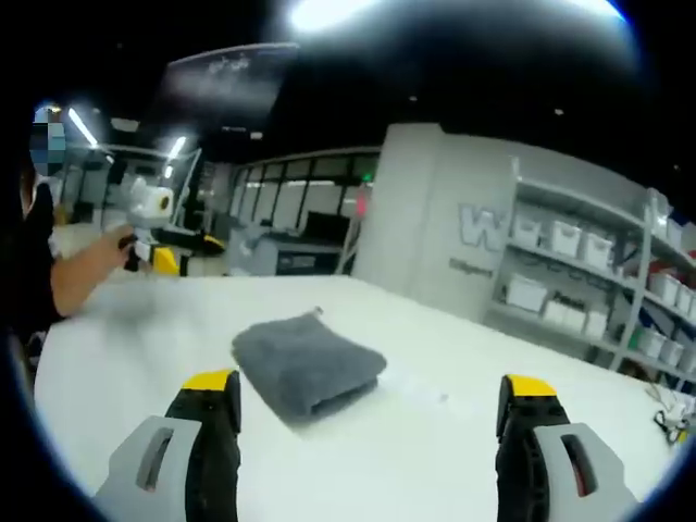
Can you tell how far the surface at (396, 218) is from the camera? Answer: Its depth is about 8.8 ft.
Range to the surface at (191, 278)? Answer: Roughly 1.8 ft.
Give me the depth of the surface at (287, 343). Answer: Around 1.0 ft.
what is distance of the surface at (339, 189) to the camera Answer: Approximately 12.7 ft.
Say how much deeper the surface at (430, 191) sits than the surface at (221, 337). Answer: 7.2 ft farther.
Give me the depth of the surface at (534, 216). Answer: 6.2 ft or so.
